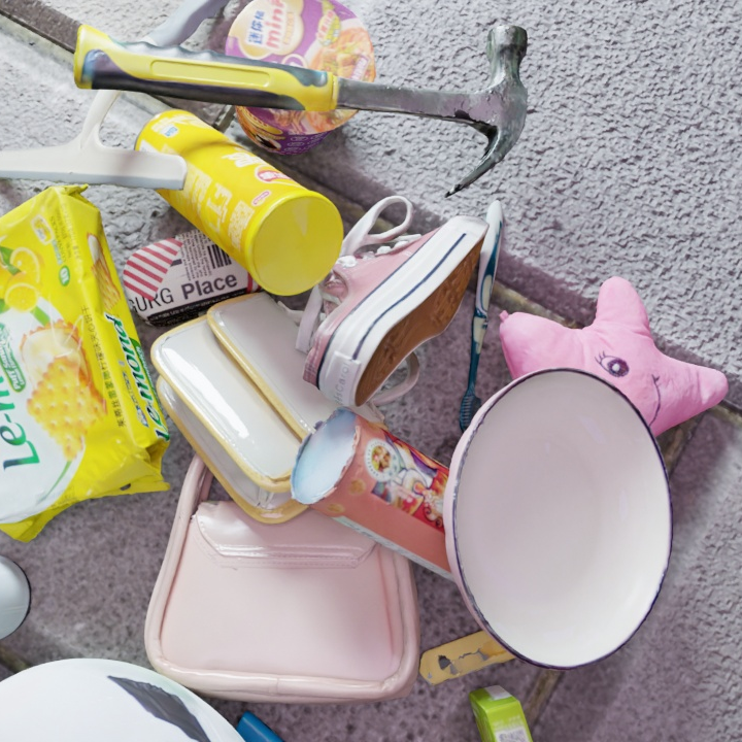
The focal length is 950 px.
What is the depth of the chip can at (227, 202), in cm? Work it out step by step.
Edge pixels: (135, 143), (332, 266)
True size parallel to the image plane ≈ 16.9 cm
Apparent size = sqrt((332 - 135)^2 + (266 - 143)^2) = 232 px
Depth = focal length * true size / apparent size = 950 * 16.9 / 232 = 69.2 cm
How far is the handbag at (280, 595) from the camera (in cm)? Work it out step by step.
Edge pixels: (145, 616), (419, 616)
True size parallel to the image plane ≈ 20.3 cm
Apparent size = 419 - 145 = 274 px
Depth = focal length * true size / apparent size = 950 * 20.3 / 274 = 70.4 cm
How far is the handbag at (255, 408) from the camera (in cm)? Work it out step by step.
Edge pixels: (211, 308), (292, 518)
True size parallel to the image plane ≈ 16.8 cm
Apparent size = sqrt((292 - 211)^2 + (518 - 308)^2) = 225 px
Depth = focal length * true size / apparent size = 950 * 16.8 / 225 = 70.9 cm
